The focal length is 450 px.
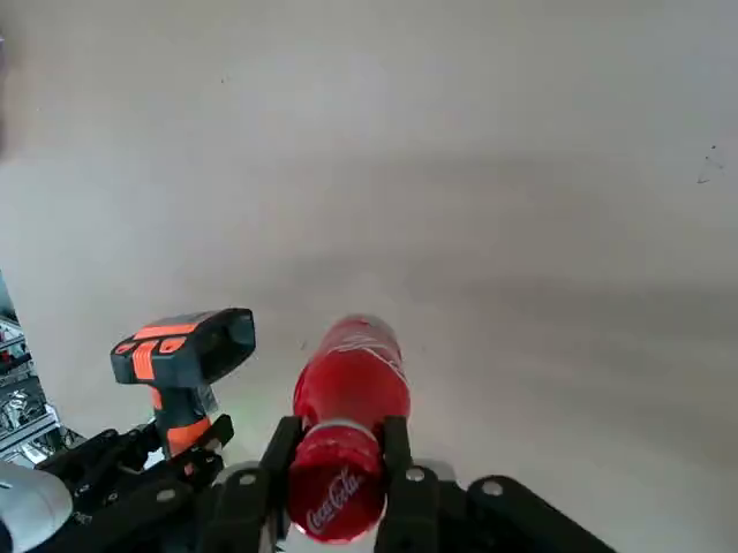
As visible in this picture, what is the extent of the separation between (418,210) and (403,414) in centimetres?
38.8

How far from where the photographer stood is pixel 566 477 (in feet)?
1.760

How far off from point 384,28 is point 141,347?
39.7 cm

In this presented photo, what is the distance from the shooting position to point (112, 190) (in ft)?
2.698

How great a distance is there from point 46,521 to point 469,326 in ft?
1.431

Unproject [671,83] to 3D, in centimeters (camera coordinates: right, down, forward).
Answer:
(25.1, -16.3, 37.0)

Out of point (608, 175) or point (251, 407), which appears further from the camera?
point (251, 407)

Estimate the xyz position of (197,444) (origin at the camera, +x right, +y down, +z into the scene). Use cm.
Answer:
(-15.1, 14.5, 38.7)

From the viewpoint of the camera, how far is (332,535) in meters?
0.117

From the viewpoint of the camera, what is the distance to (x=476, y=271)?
51.1 centimetres

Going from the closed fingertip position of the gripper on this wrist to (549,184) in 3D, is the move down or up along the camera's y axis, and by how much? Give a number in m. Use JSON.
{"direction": "up", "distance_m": 0.148}

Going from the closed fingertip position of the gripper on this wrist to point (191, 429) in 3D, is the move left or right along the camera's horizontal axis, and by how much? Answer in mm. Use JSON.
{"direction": "left", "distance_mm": 146}

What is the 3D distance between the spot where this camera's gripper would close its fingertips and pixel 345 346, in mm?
39

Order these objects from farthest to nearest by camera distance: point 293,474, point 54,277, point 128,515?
point 54,277, point 293,474, point 128,515

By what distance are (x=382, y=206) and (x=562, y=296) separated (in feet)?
0.753

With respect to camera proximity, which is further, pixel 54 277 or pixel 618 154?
pixel 54 277

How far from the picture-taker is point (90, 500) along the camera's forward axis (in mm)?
368

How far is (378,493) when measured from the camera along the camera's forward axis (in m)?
0.117

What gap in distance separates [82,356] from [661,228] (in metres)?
1.249

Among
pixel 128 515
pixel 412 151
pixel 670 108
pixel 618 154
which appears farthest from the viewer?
pixel 412 151

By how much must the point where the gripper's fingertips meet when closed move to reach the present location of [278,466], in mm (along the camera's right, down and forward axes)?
(-16, -5, -38)

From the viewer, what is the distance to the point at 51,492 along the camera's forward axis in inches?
13.74

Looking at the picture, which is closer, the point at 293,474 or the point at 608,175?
the point at 293,474

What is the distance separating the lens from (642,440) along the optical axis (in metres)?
0.477

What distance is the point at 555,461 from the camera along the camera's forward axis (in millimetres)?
538

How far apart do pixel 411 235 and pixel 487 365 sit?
0.184 metres

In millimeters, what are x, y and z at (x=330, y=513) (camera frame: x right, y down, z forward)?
(-10, 61, 116)
